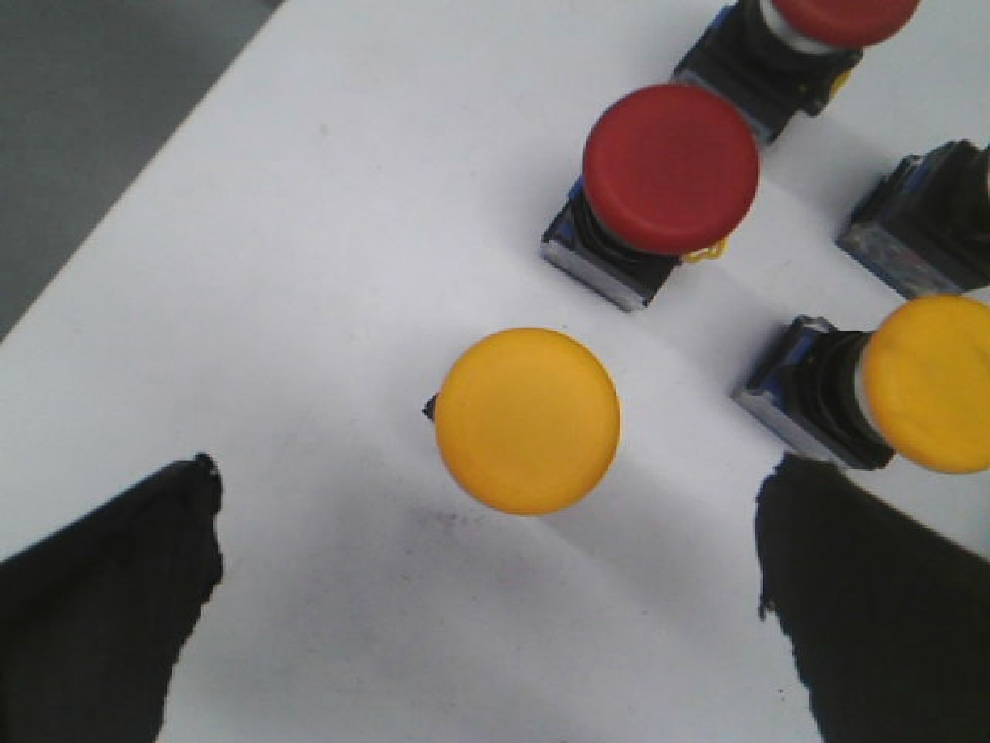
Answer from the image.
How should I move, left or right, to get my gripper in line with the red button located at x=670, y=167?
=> right
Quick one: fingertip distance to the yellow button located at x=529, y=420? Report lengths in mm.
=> 42 millimetres
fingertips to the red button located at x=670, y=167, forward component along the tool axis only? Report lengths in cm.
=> 6.8 centimetres
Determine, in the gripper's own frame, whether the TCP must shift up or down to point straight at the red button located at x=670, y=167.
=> up
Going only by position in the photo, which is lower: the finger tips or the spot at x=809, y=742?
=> the spot at x=809, y=742
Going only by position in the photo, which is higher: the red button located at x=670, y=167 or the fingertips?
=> the red button located at x=670, y=167
